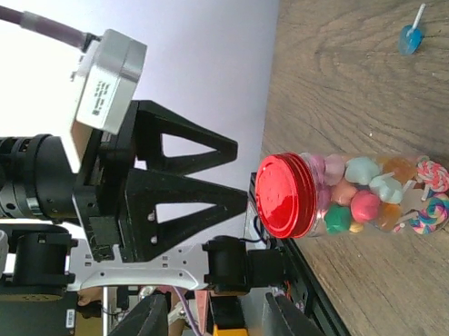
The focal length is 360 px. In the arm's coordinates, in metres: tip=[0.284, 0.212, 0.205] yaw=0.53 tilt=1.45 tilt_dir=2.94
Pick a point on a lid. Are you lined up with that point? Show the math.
Lid: pixel (284, 182)
Where the gripper would land if lowered vertically: right of the image
Error right in the image: about -0.129 m
Error up in the image: about 0.082 m
Image right, in the arm's axes = (cos(yaw), sin(yaw)) = (cos(0.53), sin(0.53)) = (0.863, 0.506)
Image up, in the arm's axes = (-sin(yaw), cos(yaw)) = (-0.506, 0.863)
Move = error right * image right + error up * image up = -0.129 * (0.863, 0.506) + 0.082 * (-0.506, 0.863) = (-0.153, 0.005) m
Target = tip + move = (0.284, 0.212) + (-0.153, 0.005) = (0.131, 0.217) m
Length of the move = sqrt((-0.153)^2 + 0.005^2) = 0.153 m
Lined up (within 0.02 m)? 0.153 >= 0.02, so no
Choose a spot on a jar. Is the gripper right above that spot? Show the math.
Jar: pixel (313, 195)
Where the gripper would land if lowered vertically: right of the image
Error right in the image: about -0.118 m
Error up in the image: about 0.069 m
Image right, in the arm's axes = (cos(yaw), sin(yaw)) = (cos(0.53), sin(0.53)) = (0.863, 0.506)
Image up, in the arm's axes = (-sin(yaw), cos(yaw)) = (-0.506, 0.863)
Move = error right * image right + error up * image up = -0.118 * (0.863, 0.506) + 0.069 * (-0.506, 0.863) = (-0.137, 0.000) m
Target = tip + move = (0.284, 0.212) + (-0.137, 0.000) = (0.147, 0.212) m
Length of the move = sqrt((-0.137)^2 + 0.000^2) = 0.137 m
Lined up (within 0.02 m)? 0.137 >= 0.02, so no
